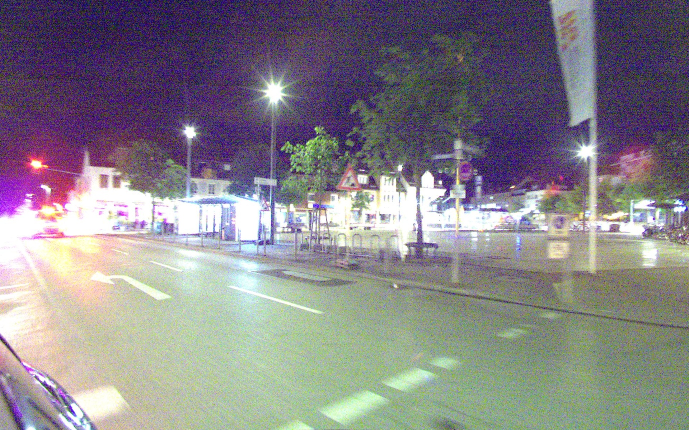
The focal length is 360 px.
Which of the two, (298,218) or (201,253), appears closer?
(201,253)

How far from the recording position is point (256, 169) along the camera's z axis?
3733cm

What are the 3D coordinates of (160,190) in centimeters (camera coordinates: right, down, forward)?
(-1470, -187, 2938)

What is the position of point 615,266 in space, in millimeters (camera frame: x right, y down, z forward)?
(7988, 1489, 10349)

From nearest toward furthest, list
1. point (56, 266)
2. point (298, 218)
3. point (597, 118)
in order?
point (597, 118) < point (56, 266) < point (298, 218)

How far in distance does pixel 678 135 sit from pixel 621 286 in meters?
22.5

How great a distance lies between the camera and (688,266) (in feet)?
34.7

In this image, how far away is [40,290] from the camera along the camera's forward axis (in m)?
7.21

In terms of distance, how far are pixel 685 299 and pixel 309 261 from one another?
9183 millimetres

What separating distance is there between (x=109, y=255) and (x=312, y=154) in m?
8.88

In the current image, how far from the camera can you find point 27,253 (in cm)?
1463

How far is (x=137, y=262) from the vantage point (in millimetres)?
11642

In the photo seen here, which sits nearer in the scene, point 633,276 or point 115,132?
point 633,276

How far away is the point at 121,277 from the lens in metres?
8.75

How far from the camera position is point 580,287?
25.2ft

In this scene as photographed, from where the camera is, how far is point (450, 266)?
10.5 m

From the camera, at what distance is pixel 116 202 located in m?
40.5

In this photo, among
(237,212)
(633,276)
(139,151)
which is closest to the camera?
(633,276)

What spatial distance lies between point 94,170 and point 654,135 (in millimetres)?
50169

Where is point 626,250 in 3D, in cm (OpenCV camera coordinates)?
(1225, 152, 1524)

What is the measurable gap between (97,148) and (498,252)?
43.9m

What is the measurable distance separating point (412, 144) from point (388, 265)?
3818 millimetres

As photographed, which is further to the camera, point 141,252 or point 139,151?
point 139,151
